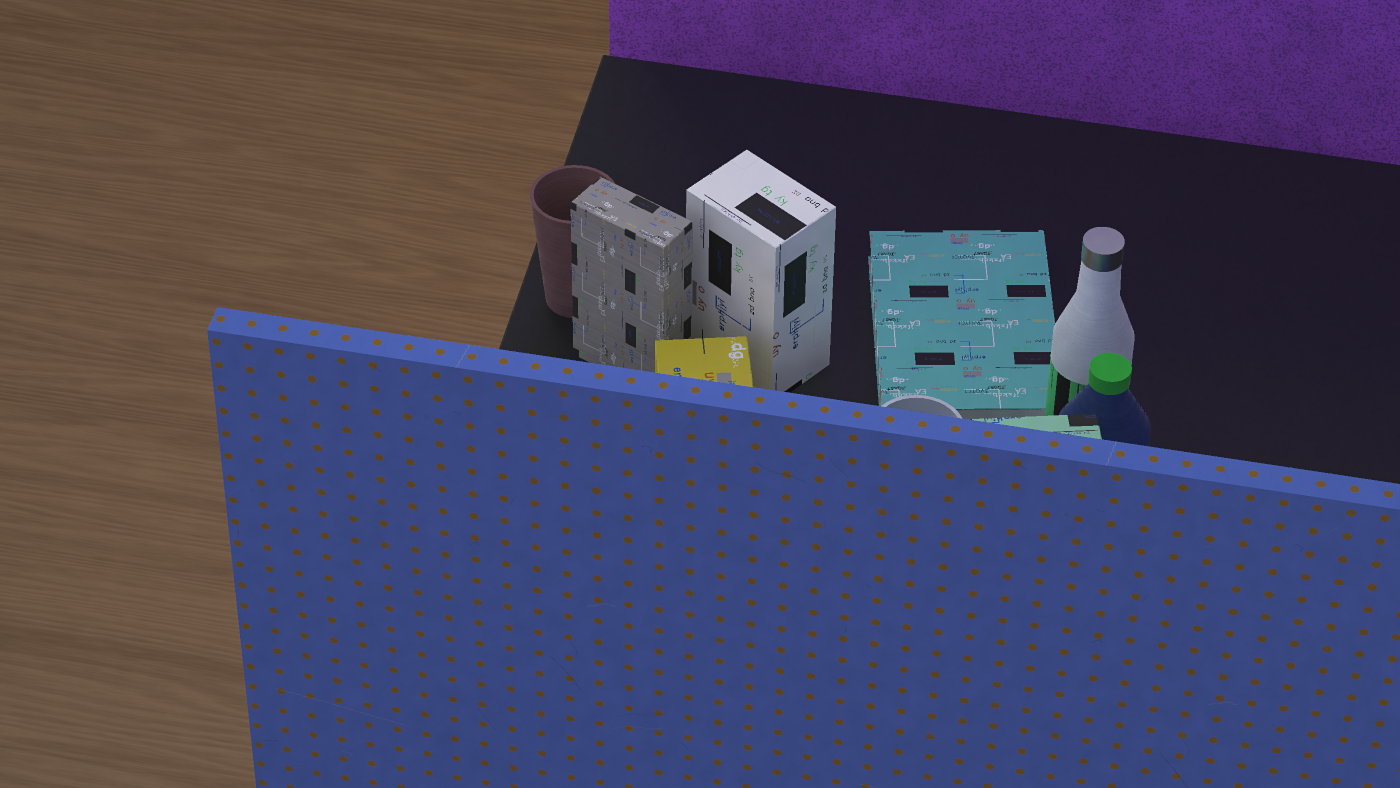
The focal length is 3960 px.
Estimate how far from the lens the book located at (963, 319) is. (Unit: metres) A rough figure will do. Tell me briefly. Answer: About 3.1m.
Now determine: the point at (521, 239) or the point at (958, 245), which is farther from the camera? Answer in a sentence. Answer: The point at (521, 239) is farther.
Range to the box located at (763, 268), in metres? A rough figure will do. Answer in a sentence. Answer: Its depth is about 3.0m.
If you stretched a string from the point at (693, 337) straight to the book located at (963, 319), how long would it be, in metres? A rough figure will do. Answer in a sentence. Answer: The distance is about 0.2m.
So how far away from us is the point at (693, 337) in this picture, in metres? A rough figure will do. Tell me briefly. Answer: Around 3.1m.
